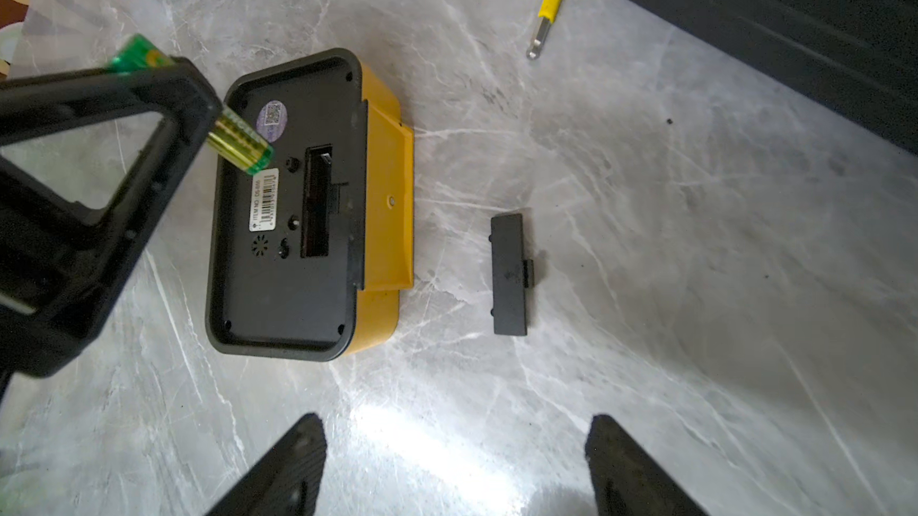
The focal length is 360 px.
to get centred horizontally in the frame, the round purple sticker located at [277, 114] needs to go right.
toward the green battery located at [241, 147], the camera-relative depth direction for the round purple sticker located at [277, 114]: closer
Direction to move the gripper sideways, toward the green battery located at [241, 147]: left.
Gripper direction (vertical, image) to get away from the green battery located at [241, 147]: down.
